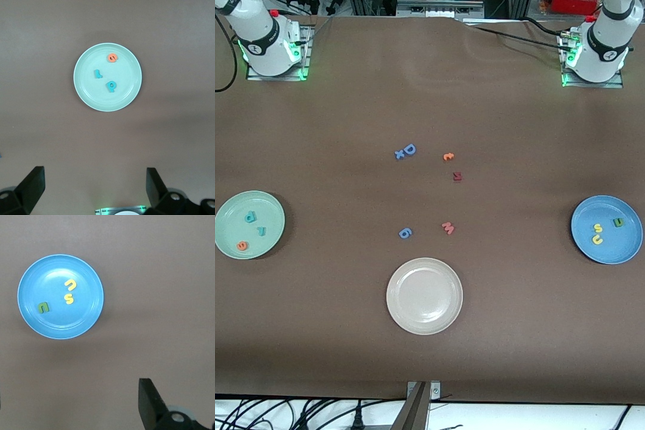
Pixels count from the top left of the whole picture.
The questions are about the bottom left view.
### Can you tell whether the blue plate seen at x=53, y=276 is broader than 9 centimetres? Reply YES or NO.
YES

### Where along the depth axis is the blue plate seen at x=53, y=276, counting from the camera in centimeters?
55.6 centimetres

